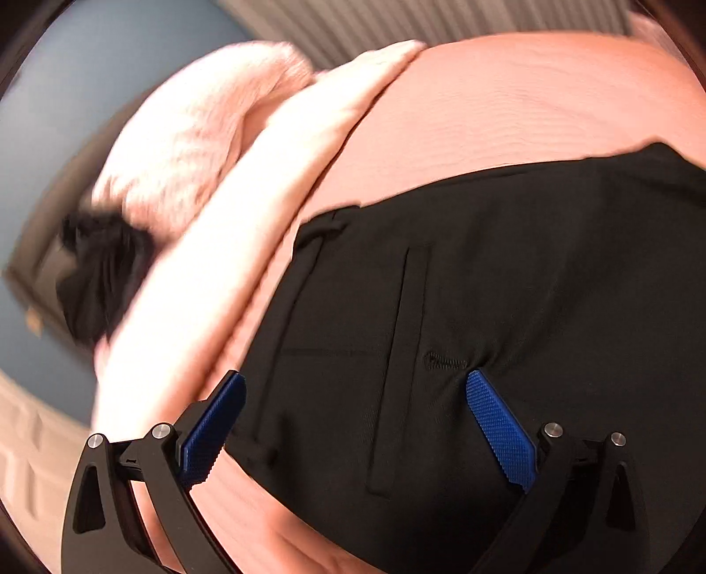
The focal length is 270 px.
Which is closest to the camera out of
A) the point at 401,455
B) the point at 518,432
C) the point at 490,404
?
the point at 518,432

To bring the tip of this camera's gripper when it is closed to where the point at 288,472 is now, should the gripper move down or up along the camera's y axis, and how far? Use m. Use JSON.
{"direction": "down", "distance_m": 0.060}

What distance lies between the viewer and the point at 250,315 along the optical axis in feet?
0.734

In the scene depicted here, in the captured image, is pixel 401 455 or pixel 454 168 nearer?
pixel 401 455

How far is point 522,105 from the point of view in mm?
205

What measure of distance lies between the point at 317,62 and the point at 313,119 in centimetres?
159.0

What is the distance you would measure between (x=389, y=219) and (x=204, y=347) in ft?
0.581

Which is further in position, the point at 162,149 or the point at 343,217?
the point at 162,149

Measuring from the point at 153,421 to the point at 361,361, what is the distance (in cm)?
18.1

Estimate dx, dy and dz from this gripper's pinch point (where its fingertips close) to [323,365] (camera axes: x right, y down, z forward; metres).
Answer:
(-0.018, 0.005, 0.023)

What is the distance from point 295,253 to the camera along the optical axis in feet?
0.724

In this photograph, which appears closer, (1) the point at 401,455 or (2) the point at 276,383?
(1) the point at 401,455

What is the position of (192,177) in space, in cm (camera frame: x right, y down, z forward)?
(-30.4, -22.3, 41.1)

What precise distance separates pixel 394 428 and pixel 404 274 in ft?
0.284

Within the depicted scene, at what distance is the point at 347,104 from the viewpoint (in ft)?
1.215

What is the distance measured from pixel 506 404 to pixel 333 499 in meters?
0.090

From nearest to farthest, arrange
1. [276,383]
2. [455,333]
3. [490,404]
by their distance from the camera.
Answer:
1. [490,404]
2. [455,333]
3. [276,383]

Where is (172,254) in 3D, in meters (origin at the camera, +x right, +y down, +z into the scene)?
(-0.322, -0.074, 0.402)

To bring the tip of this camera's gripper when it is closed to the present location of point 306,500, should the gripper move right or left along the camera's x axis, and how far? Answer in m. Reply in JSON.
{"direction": "left", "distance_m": 0.025}

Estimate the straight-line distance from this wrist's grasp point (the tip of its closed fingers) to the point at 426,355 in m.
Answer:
0.035

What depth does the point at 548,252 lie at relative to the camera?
4.56 inches

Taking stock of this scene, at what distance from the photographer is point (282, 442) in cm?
13.5

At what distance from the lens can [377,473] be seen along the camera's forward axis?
105mm

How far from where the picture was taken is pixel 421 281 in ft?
0.495

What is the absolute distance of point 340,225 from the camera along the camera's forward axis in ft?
0.674

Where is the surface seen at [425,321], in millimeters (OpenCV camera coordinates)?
(36, 13, 138)

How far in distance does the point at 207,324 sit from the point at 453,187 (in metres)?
0.219
